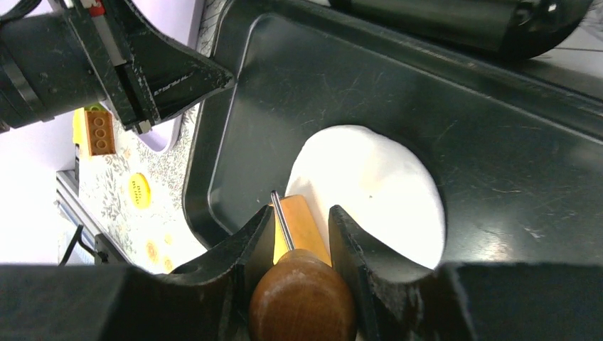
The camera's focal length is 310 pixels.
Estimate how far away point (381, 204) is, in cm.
19.8
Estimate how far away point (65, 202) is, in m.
0.625
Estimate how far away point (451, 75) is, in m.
0.175
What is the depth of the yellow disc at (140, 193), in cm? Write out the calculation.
Physical span ≈ 4.9 cm
Opposite edges: (136, 173), (143, 208)
Span in pixels = √((143 − 136)² + (208 − 173)²) = 36 px
Distance from the camera = focal length × physical span / span in pixels = 310 × 4.9 / 36 = 42.2 cm
